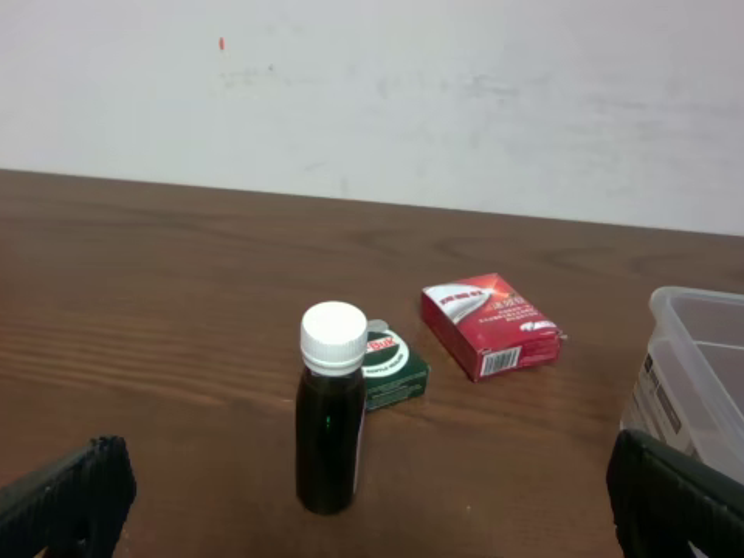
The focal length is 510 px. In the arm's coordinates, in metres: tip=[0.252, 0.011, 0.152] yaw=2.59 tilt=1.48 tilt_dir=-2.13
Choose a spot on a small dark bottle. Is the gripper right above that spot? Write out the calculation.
Small dark bottle: pixel (332, 327)
Where the gripper would land: below the picture
Error right in the picture ≈ -0.005 m
Error up in the picture ≈ 0.110 m
Picture right, in the arm's axes = (cos(yaw), sin(yaw)) = (cos(2.59), sin(2.59)) = (-0.852, 0.524)
Picture up, in the arm's axes = (-sin(yaw), cos(yaw)) = (-0.524, -0.852)
Move = error right · picture right + error up · picture up = -0.005 · (-0.852, 0.524) + 0.110 · (-0.524, -0.852) = (-0.053, -0.096) m
Target = tip + move = (0.252, 0.011) + (-0.053, -0.096) = (0.199, -0.085) m
Distance to move = √((-0.053)² + (-0.096)²) = 0.110 m
Lined up (within 0.02 m)? 0.110 ≥ 0.02, so no
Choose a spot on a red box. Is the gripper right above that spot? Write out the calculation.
Red box: pixel (498, 334)
Where the gripper would land: below the picture
Error right in the picture ≈ 0.111 m
Error up in the picture ≈ 0.216 m
Picture right, in the arm's axes = (cos(yaw), sin(yaw)) = (cos(2.59), sin(2.59)) = (-0.852, 0.524)
Picture up, in the arm's axes = (-sin(yaw), cos(yaw)) = (-0.524, -0.852)
Move = error right · picture right + error up · picture up = 0.111 · (-0.852, 0.524) + 0.216 · (-0.524, -0.852) = (-0.208, -0.126) m
Target = tip + move = (0.252, 0.011) + (-0.208, -0.126) = (0.044, -0.115) m
Distance to move = √((-0.208)² + (-0.126)²) = 0.243 m
Lined up (within 0.02 m)? 0.243 ≥ 0.02, so no
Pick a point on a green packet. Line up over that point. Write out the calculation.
Green packet: pixel (394, 366)
Where the gripper would land: below the picture
Error right in the picture ≈ 0.037 m
Error up in the picture ≈ 0.185 m
Picture right, in the arm's axes = (cos(yaw), sin(yaw)) = (cos(2.59), sin(2.59)) = (-0.852, 0.524)
Picture up, in the arm's axes = (-sin(yaw), cos(yaw)) = (-0.524, -0.852)
Move = error right · picture right + error up · picture up = 0.037 · (-0.852, 0.524) + 0.185 · (-0.524, -0.852) = (-0.128, -0.138) m
Target = tip + move = (0.252, 0.011) + (-0.128, -0.138) = (0.124, -0.127) m
Distance to move = √((-0.128)² + (-0.138)²) = 0.188 m
Lined up before moving (within 0.02 m)? 0.188 ≥ 0.02, so no
